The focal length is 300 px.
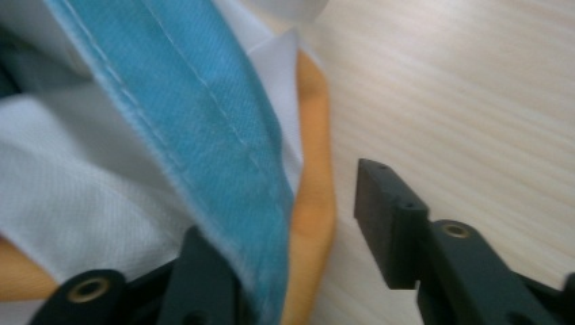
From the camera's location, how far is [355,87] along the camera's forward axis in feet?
0.539

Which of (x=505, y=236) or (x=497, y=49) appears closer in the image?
(x=505, y=236)

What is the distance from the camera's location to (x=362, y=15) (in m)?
0.192

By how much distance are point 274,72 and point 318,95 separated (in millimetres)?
25

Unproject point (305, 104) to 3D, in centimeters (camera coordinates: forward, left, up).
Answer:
(14.7, -0.9, 2.9)

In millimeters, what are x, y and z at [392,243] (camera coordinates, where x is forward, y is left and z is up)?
(72, -26, -20)

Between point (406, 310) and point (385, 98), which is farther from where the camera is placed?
point (385, 98)

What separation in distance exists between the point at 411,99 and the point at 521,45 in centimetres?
8.9

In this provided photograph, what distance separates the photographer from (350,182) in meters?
0.129

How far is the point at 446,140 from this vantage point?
150 millimetres

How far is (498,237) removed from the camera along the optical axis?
0.128 m

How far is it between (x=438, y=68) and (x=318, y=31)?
2.96 inches

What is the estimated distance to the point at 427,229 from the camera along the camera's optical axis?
0.069 m

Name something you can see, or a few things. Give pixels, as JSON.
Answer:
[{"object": "blue strap", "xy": [204, 136]}]

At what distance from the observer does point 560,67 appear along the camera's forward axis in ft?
0.572

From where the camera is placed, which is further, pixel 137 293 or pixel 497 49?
pixel 497 49

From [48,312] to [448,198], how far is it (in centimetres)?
14.4

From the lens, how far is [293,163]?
0.119 metres
